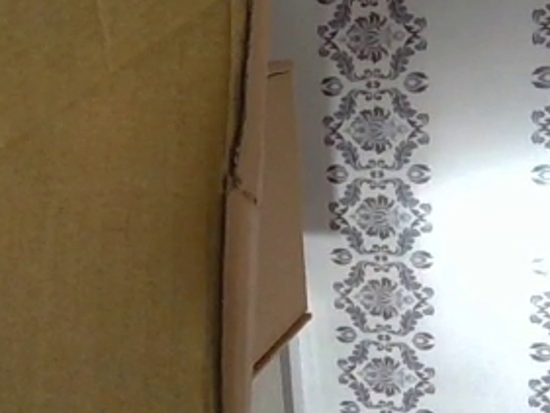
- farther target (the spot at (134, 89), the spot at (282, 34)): spot at (282, 34)
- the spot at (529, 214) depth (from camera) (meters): 0.495
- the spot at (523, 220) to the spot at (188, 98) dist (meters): 0.408
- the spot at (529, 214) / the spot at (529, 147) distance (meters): 0.042
